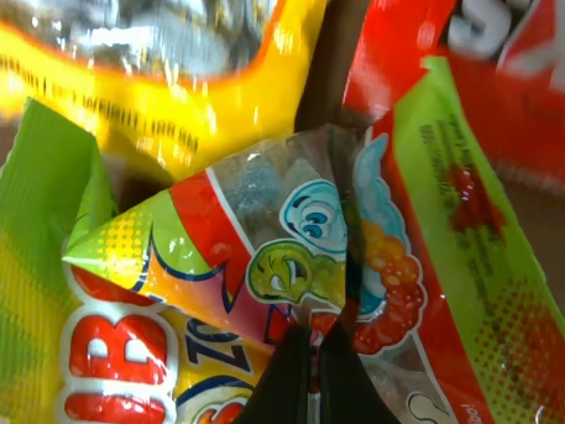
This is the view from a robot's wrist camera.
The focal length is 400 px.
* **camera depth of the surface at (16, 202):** 9.2 centimetres.
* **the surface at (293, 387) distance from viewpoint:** 6.7 centimetres.
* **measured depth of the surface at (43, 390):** 9.9 centimetres.
